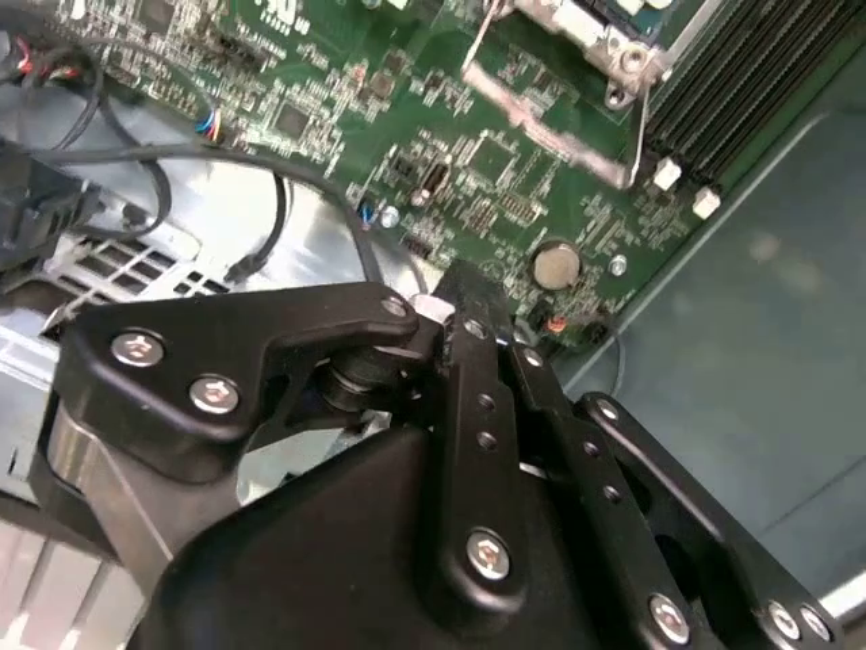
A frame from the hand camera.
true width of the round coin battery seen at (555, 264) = 0.022 m
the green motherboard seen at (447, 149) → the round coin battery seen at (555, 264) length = 0.067 m
